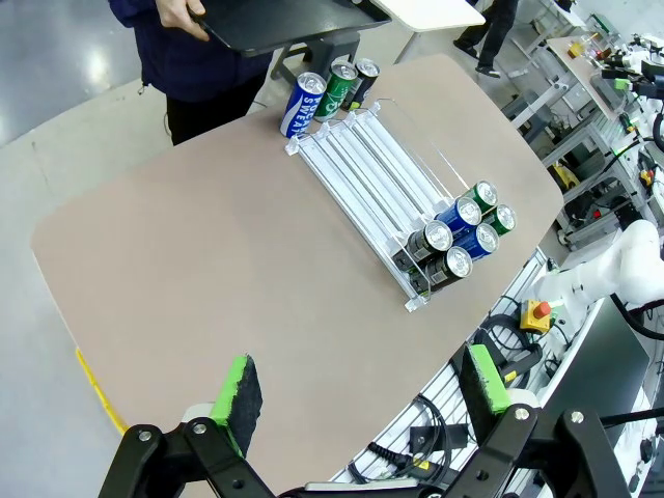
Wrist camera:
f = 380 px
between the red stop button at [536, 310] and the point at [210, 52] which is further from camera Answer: The red stop button at [536, 310] sits farther back.
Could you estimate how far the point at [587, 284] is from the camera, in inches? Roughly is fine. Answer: About 32 inches.
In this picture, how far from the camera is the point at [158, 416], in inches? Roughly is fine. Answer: Its depth is about 18 inches.
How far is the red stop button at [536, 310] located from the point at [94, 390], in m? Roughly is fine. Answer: Somewhere around 1.48 meters.
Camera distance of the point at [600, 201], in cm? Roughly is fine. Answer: Roughly 223 centimeters.
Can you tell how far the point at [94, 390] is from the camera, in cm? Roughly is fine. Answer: Maybe 114 centimeters.
